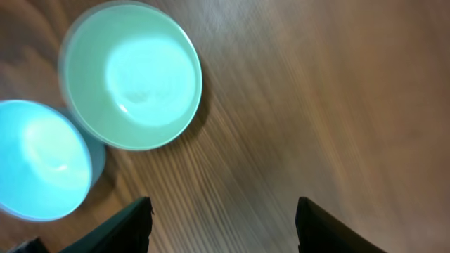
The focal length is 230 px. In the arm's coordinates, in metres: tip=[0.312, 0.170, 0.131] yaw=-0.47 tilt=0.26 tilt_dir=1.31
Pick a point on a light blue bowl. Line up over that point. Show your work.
Light blue bowl: at (46, 168)
Where the gripper would land: (232, 131)
Error right in the image ≈ -0.211 m
Error up in the image ≈ -0.048 m
Image right, in the arm's axes = (cos(yaw), sin(yaw)) = (cos(-0.47), sin(-0.47)) = (0.892, -0.453)
Image up, in the arm's axes = (-sin(yaw), cos(yaw)) = (0.453, 0.892)
Move = error right × image right + error up × image up = -0.211 × (0.892, -0.453) + (-0.048) × (0.453, 0.892) = (-0.210, 0.053) m
New position = tip + move = (0.312, 0.170) + (-0.210, 0.053) = (0.102, 0.223) m
Length of the move = √((-0.210)² + 0.053²) = 0.217 m
Lined up before moving (within 0.02 m)? 0.217 ≥ 0.02, so no
